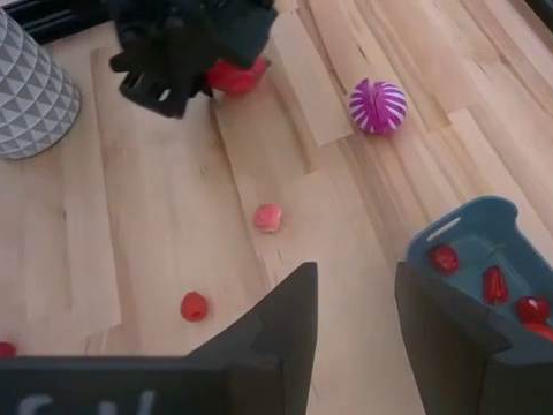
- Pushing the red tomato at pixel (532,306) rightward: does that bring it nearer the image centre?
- no
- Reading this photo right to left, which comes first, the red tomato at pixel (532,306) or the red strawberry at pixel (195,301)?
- the red tomato
